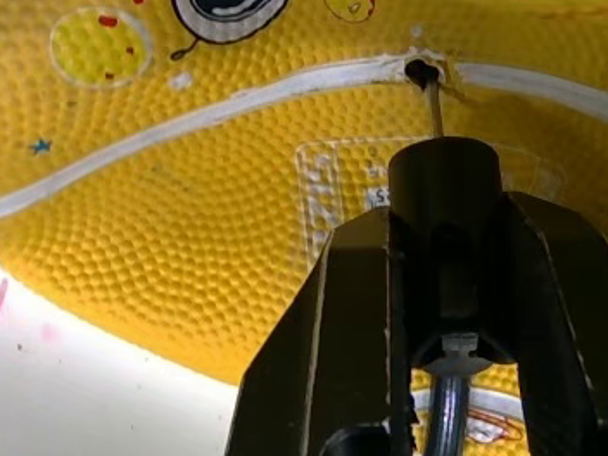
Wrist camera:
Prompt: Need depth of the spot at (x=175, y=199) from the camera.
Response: Roughly 121 mm from the viewpoint.

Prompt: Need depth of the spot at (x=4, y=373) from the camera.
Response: Roughly 248 mm from the viewpoint.

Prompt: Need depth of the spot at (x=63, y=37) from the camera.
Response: Roughly 100 mm from the viewpoint.

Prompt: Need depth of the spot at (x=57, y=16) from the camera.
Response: Roughly 99 mm from the viewpoint.

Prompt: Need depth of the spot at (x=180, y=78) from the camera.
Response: Roughly 109 mm from the viewpoint.

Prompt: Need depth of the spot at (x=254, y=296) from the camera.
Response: Roughly 122 mm from the viewpoint.

